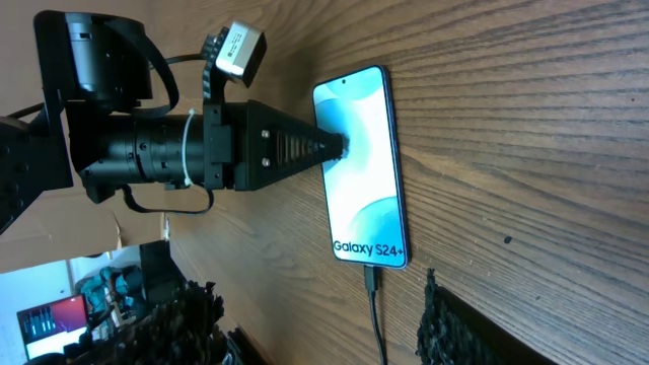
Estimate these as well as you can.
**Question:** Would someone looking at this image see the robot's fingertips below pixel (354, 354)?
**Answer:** No.

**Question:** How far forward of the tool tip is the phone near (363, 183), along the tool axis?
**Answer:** Approximately 17.6cm.

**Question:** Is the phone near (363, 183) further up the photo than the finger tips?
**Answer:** Yes.

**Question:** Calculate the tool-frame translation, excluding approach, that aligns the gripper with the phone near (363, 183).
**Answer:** Right: 3.3cm and down: 4.4cm.

